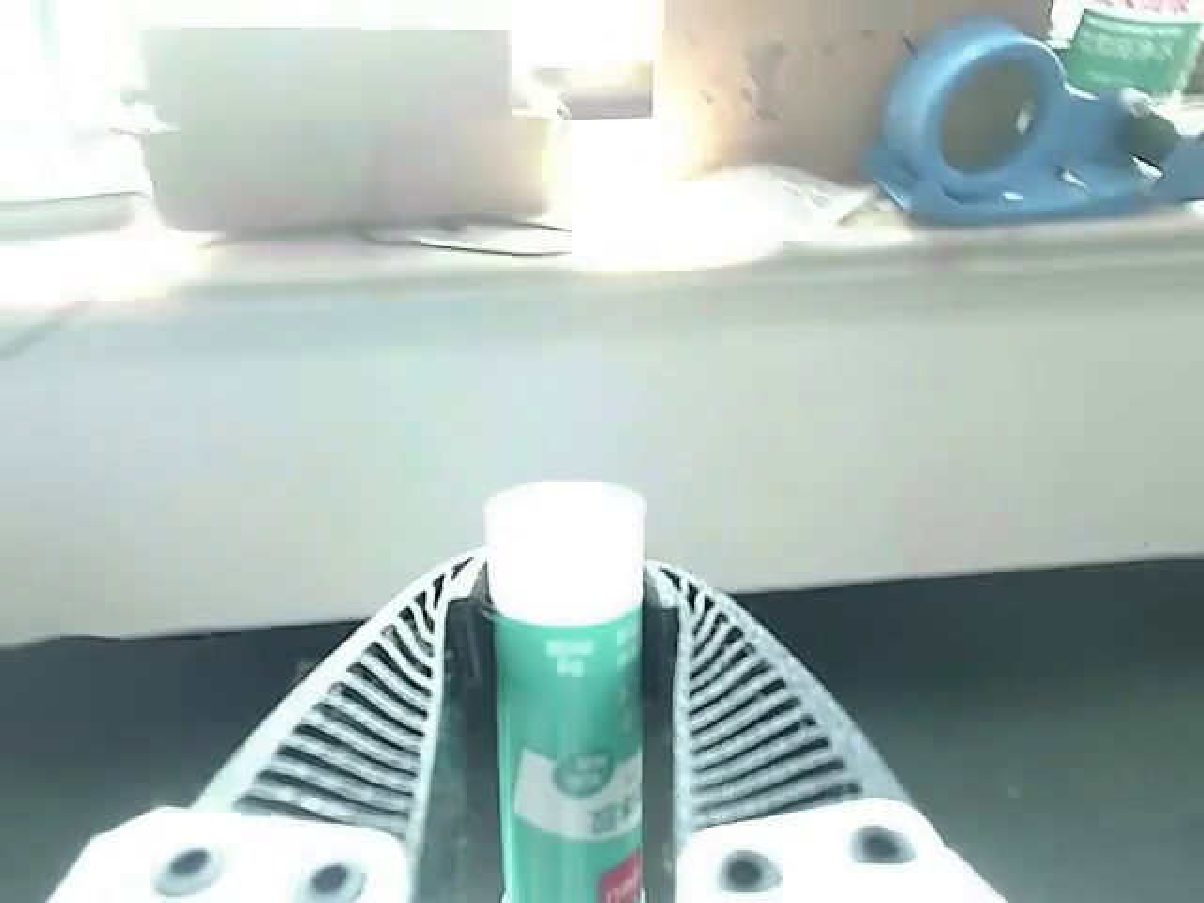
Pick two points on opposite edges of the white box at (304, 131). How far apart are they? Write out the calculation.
Actual span ≈ 16.8 cm
Edge pixels: (151, 131), (544, 131)
Span in the image = 544 - 151 = 393 px
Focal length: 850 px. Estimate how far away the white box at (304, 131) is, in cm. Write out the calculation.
Distance = focal length · actual span / span in the image = 850 · 16.8 / 393 = 36.3 cm
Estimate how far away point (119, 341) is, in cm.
40.1
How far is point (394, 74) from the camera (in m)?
0.366
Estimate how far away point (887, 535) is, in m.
0.522
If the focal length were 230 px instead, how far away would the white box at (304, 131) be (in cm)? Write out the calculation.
Distance = focal length · actual span / span in the image = 230 · 16.8 / 393 = 9.8 cm
